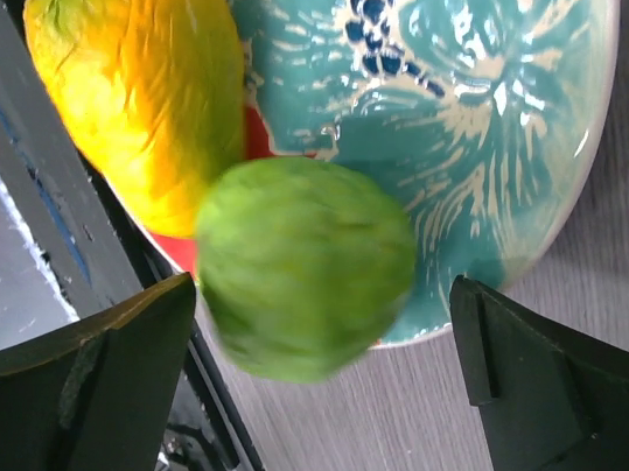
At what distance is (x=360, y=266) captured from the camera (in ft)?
0.434

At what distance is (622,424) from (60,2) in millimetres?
162

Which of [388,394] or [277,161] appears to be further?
[388,394]

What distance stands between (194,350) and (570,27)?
12.10 inches

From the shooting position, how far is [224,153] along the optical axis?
0.530 feet

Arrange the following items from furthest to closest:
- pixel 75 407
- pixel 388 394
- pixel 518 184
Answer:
1. pixel 388 394
2. pixel 518 184
3. pixel 75 407

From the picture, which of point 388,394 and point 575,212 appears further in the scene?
point 388,394

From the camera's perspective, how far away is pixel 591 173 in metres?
0.137

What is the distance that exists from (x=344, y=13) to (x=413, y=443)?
21.2 cm

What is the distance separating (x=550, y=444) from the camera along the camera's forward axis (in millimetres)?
85

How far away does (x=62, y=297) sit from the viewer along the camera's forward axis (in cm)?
38.0

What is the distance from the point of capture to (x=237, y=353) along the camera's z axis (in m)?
0.143

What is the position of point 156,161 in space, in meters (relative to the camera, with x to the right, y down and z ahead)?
(-0.050, -0.024, 0.148)

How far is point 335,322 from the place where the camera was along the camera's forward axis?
13.3 centimetres

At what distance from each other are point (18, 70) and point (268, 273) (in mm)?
242

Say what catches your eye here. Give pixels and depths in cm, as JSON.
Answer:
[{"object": "teal plate", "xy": [481, 96], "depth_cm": 12.8}, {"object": "mango", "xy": [137, 83], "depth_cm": 13.5}, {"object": "green fruit", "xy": [303, 267], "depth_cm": 12.9}]

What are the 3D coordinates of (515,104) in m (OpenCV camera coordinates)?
(0.054, -0.035, 0.120)

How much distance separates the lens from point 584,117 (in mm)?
109
